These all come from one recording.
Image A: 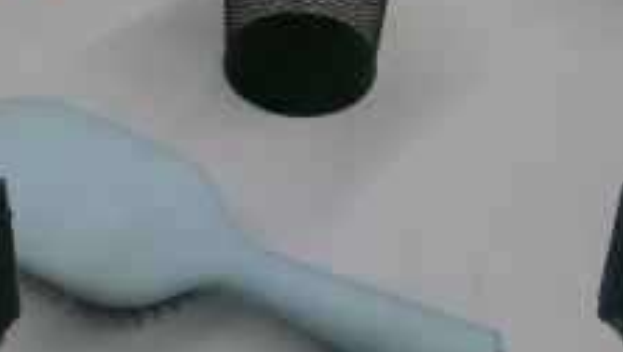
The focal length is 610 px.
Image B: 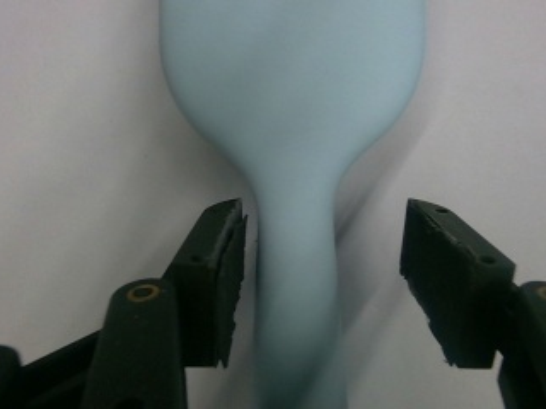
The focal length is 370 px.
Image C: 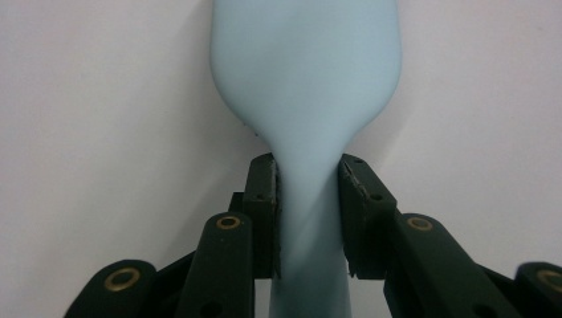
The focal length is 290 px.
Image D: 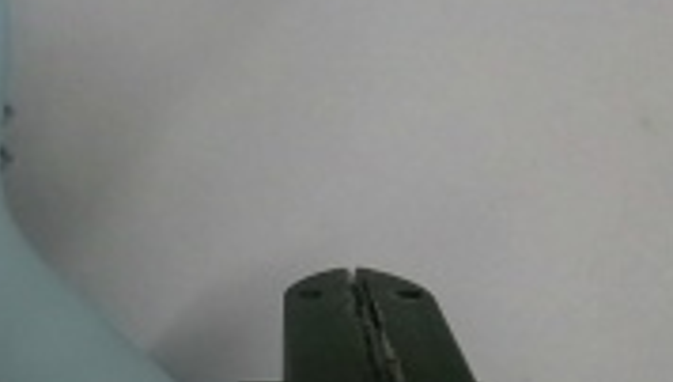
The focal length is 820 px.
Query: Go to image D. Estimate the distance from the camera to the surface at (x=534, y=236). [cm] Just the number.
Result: 14.0
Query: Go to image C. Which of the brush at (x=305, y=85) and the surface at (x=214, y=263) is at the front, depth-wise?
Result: surface at (x=214, y=263)
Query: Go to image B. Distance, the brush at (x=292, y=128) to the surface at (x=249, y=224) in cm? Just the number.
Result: 4.2
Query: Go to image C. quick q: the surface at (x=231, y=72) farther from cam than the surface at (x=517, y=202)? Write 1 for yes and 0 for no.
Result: 0
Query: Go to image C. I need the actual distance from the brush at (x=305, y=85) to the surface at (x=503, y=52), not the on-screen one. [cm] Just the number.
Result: 12.8
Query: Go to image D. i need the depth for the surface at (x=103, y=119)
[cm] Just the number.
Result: 13.8
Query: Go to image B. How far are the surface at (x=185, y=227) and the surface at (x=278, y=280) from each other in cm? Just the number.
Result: 5.7
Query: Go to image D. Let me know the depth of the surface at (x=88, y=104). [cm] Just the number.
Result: 13.9
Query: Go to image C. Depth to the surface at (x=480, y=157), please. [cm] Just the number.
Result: 14.0
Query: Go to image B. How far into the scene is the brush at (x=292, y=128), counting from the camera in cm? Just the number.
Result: 8.1
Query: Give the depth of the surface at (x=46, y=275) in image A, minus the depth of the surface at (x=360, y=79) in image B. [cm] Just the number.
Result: 12.5
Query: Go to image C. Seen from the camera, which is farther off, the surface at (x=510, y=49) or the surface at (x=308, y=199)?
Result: surface at (x=510, y=49)
